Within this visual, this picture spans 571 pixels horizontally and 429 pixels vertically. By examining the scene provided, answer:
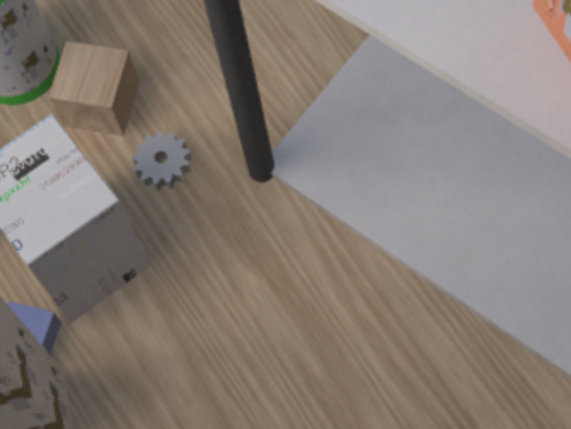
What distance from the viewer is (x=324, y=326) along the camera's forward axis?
91.7cm

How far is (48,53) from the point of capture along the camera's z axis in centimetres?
98.0

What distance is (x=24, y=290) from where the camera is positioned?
3.102ft

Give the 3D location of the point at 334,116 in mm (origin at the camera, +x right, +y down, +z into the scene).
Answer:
(36, -70, 968)

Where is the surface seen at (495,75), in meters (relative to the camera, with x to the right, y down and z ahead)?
(0.099, -0.066, 0.636)

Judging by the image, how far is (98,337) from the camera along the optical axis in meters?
0.928

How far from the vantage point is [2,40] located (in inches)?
36.24

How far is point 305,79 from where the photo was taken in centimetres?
99.1

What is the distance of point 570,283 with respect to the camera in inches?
35.65

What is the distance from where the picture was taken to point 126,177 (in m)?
0.972

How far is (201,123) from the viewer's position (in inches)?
38.74

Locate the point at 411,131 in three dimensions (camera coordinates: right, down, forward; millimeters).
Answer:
(90, -59, 958)
